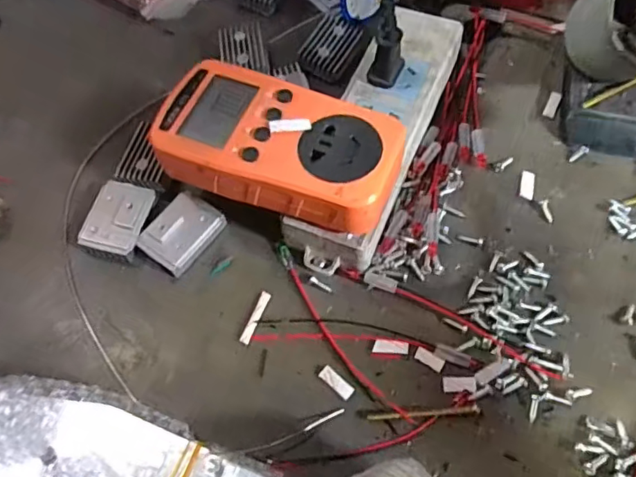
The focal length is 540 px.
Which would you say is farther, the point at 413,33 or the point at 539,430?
the point at 413,33

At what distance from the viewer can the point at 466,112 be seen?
0.363 m

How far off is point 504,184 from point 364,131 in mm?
114

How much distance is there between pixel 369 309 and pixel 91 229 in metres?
0.168

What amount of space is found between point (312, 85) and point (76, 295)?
20.5 centimetres

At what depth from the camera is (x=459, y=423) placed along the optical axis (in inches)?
10.84

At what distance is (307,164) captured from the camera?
0.888 ft

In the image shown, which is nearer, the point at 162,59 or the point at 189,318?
the point at 189,318

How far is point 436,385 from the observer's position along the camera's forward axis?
28.4 cm

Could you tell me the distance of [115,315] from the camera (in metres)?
0.306

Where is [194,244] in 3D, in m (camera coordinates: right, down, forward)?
(-0.072, 0.004, 0.313)

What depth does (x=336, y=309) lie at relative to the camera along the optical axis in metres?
0.303

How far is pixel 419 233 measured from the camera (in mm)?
318

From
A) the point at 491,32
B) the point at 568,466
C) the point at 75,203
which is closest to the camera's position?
the point at 568,466

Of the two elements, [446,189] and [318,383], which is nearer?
[318,383]

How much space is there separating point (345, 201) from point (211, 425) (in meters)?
0.132

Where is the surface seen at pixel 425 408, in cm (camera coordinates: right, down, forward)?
(5.5, 8.8, 27.8)

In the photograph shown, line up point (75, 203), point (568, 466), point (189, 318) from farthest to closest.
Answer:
point (75, 203) > point (189, 318) > point (568, 466)

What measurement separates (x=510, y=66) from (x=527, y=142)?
6.9 cm

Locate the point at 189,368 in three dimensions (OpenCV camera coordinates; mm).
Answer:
(-69, 70, 292)

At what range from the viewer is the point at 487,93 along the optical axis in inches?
14.71

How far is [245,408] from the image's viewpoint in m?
0.280

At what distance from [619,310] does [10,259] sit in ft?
1.150
